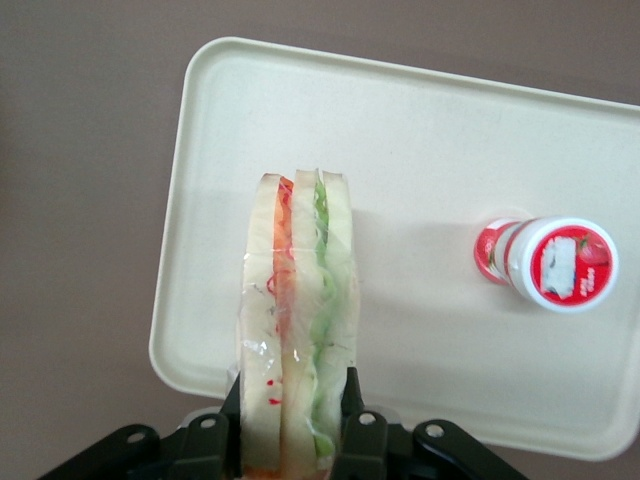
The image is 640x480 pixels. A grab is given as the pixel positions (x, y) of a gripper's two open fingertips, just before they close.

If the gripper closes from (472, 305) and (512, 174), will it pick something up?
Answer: No

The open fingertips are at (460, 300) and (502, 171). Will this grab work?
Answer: No

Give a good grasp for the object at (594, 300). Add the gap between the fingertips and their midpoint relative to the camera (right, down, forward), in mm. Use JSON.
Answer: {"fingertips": [[525, 317], [557, 199]], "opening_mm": 75, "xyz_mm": [136, 8, 239]}

